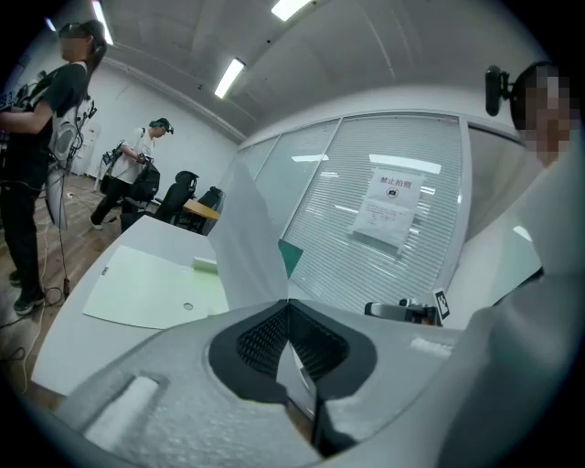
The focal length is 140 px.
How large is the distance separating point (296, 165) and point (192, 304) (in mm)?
1439

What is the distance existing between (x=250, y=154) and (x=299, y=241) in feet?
7.763

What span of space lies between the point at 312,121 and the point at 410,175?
1.439 m

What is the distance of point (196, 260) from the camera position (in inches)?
19.53

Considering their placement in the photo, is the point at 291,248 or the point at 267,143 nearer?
the point at 291,248

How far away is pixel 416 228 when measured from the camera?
57.8cm

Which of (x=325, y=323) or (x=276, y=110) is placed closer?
(x=325, y=323)

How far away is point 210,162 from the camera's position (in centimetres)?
320.9

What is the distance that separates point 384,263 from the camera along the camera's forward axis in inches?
25.35

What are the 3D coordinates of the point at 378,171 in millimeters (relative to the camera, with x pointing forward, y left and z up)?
(784, -582, 406)

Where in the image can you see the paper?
[243,242]

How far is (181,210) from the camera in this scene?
52.09 inches

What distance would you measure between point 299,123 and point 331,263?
191.0 centimetres

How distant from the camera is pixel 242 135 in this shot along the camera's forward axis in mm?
3123

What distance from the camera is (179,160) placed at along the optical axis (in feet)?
8.728

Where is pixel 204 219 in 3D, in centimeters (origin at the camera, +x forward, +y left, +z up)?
(250.4, 174.5, 25.3)

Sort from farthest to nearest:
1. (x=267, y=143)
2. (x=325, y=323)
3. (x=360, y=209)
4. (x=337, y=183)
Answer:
(x=267, y=143)
(x=337, y=183)
(x=360, y=209)
(x=325, y=323)

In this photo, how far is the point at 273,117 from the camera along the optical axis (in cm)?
245.2
